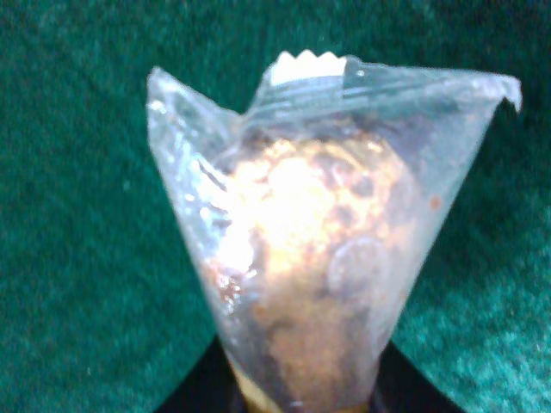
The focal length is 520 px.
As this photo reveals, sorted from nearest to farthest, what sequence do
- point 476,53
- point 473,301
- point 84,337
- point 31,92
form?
1. point 476,53
2. point 31,92
3. point 473,301
4. point 84,337

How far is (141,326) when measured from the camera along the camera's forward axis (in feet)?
0.757

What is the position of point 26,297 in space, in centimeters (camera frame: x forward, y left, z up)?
(22.9, 10.9, -3.9)

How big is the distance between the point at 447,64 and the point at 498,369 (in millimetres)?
132

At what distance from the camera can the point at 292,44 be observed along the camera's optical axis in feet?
0.537

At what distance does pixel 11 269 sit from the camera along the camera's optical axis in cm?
22.2

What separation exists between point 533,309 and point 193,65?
0.155m

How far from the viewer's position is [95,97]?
0.179 metres

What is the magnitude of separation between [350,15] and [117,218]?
0.373 ft

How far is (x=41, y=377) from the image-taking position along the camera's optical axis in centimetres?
25.4

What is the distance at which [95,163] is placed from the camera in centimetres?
19.2

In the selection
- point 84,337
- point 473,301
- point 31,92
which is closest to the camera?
point 31,92

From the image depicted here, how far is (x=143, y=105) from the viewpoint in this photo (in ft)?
0.588

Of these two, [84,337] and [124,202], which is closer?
[124,202]

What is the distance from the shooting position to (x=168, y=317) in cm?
22.7

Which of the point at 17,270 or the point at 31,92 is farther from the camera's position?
the point at 17,270

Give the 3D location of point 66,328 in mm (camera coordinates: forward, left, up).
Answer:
(236, 94, -54)

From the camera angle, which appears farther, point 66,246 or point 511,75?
point 66,246

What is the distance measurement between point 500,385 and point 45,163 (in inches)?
8.04

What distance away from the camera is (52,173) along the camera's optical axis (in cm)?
19.6

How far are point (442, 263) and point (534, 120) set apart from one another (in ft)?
0.199

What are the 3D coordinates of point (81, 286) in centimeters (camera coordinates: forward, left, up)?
(22.3, 8.3, -3.4)

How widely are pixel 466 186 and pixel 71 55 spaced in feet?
0.456
